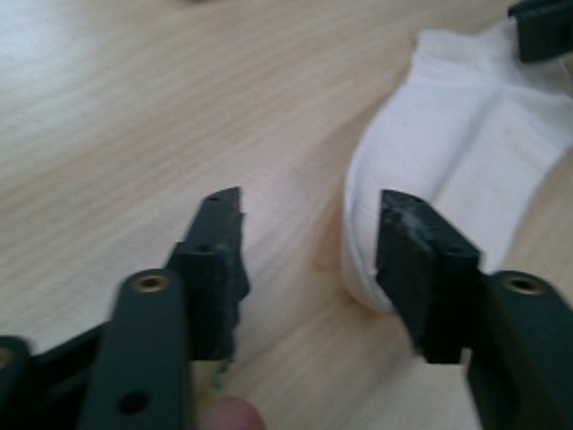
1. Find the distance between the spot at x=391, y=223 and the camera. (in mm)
about 92mm
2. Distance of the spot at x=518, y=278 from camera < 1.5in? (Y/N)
N
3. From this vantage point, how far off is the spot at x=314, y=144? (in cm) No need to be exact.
about 15cm
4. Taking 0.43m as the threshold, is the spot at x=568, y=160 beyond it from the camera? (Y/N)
N
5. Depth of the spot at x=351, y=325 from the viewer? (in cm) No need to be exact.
about 12cm
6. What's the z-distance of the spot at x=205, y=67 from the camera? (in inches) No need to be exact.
about 6in
